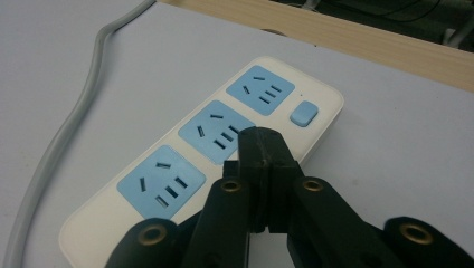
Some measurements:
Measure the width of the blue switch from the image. about 0.5 inches
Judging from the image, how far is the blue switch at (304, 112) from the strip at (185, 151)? about 2.9 inches
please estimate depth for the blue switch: about 5.7 inches
